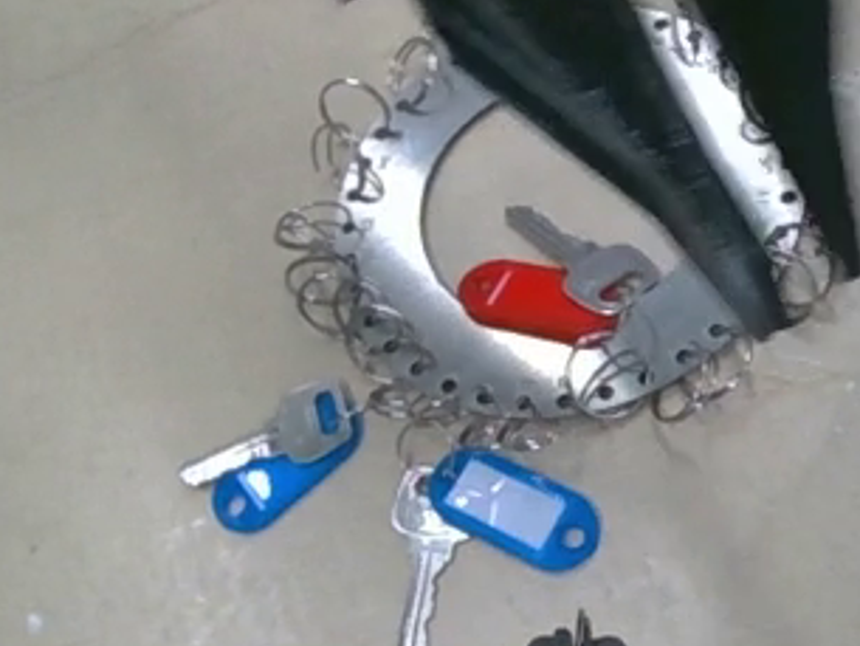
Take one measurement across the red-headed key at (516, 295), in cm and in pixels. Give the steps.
Actual size ≈ 4.6 cm
Edge pixels: (461, 282), (612, 318)
Size in the image = sqrt((612 - 461)^2 + (318 - 282)^2) = 155 px
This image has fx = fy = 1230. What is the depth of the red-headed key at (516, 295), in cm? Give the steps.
Distance from the camera = focal length * actual size / size in the image = 1230 * 4.6 / 155 = 36.5 cm
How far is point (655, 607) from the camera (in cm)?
30.7
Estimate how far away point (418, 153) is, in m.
0.38
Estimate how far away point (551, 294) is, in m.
0.35
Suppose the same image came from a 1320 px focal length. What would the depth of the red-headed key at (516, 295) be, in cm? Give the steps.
Distance from the camera = focal length * actual size / size in the image = 1320 * 4.6 / 155 = 39.2 cm
